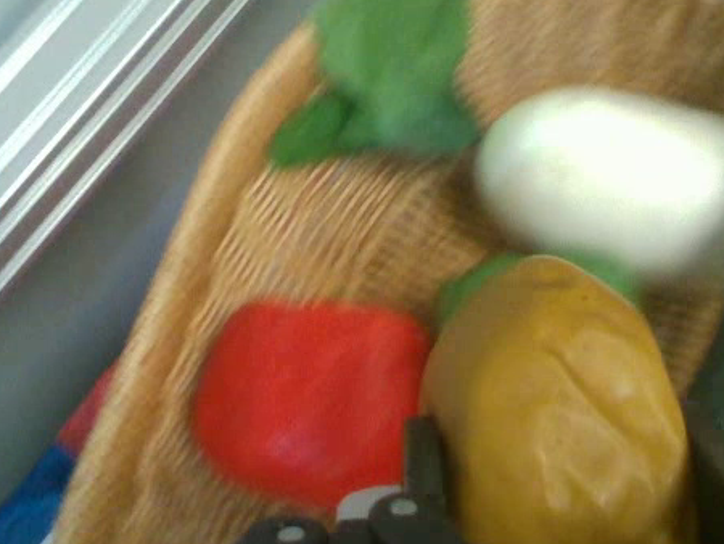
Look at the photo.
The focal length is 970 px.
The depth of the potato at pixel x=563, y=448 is 158 millimeters.
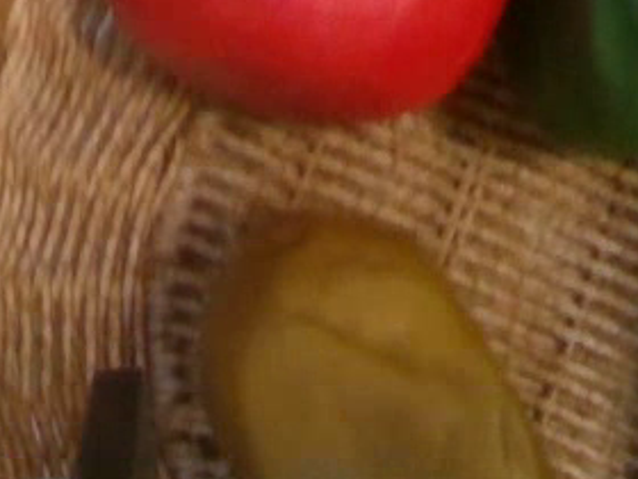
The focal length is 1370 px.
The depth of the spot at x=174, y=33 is 239 millimeters.
